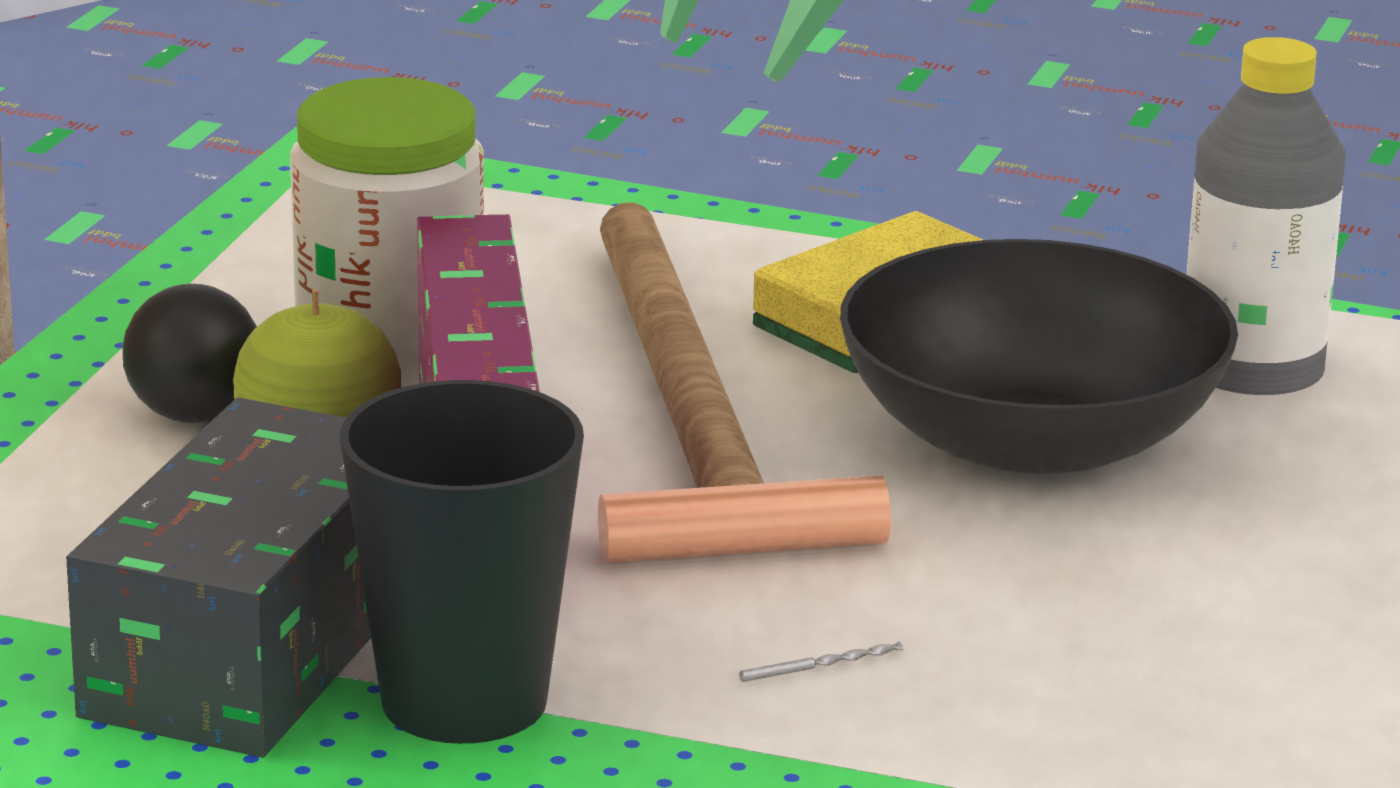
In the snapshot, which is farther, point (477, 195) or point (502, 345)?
point (477, 195)

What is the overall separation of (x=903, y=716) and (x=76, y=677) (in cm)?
29.6

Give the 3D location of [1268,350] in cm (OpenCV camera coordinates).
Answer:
(23.8, -1.8, 166.2)

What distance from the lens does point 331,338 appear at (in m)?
1.570

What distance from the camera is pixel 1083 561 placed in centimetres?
153.8

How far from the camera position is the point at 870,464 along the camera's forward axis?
1608 mm

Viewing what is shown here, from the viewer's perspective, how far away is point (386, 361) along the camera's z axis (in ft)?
5.187

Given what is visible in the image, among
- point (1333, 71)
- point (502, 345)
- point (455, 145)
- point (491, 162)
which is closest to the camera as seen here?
point (502, 345)

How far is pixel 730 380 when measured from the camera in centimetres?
167.5

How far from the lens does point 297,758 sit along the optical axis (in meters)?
1.398

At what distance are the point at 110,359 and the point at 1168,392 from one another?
45.1 centimetres

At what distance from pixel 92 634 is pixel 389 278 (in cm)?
27.7

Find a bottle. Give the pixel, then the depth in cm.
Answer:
(1270, 219), 163.6 cm

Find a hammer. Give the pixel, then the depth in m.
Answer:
[712,440], 1.570 m

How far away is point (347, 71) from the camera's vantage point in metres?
4.406

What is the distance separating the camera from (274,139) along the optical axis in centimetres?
422.8

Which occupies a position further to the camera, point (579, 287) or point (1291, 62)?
point (579, 287)

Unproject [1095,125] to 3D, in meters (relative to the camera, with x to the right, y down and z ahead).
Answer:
(0.428, -0.291, 4.305)

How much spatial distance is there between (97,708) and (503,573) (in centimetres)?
16.0
